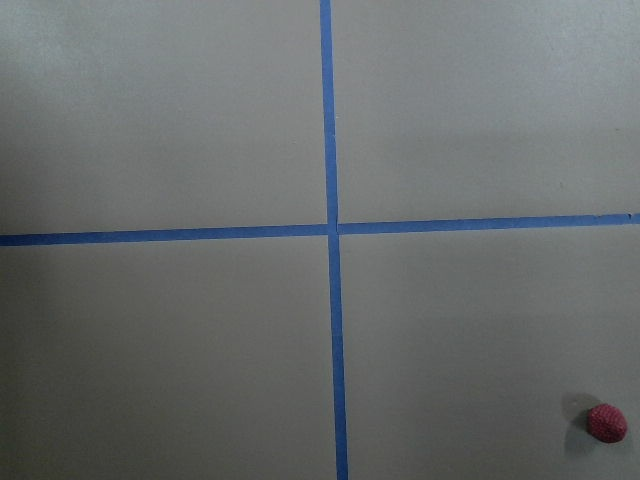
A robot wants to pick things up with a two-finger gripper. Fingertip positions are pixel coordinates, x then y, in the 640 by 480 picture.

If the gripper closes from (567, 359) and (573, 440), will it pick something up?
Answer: No

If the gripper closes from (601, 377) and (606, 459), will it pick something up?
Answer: Yes

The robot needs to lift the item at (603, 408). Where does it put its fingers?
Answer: [[583, 445], [613, 392]]

